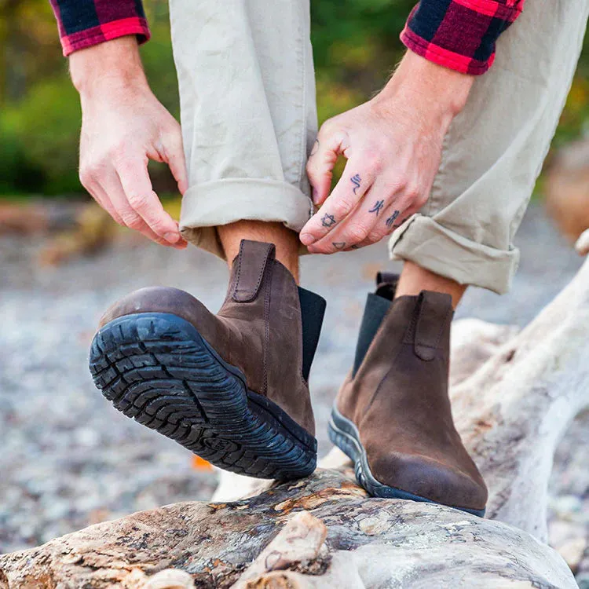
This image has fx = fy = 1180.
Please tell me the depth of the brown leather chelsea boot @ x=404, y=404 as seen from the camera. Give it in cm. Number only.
118.8
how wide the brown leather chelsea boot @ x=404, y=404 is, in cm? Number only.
11.9
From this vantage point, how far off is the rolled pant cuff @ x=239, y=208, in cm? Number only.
107.7
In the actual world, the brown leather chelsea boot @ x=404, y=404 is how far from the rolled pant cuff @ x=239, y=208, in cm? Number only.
27.2
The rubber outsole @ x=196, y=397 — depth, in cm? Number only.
98.0
